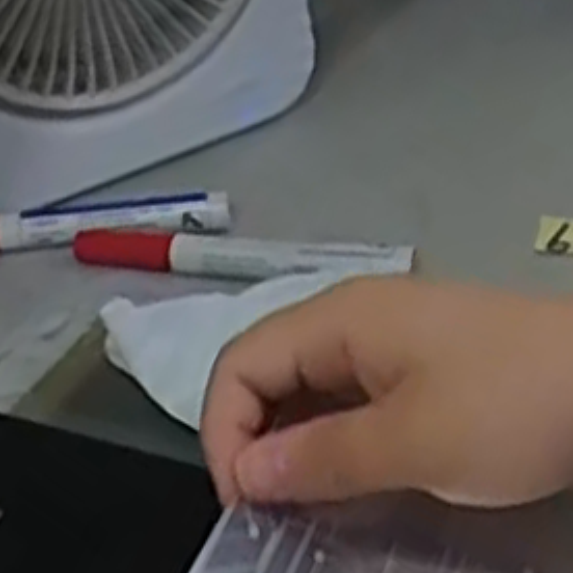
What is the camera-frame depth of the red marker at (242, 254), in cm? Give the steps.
Edge pixels: (72, 247), (410, 269)
Physical size across the line of sight: about 13.5 cm
Size in pixels = sqrt((410 - 72)^2 + (269 - 247)^2) = 339 px
Focal length: about 1330 px
Depth = focal length * physical size / size in pixels = 1330 * 13.5 / 339 = 53.0 cm
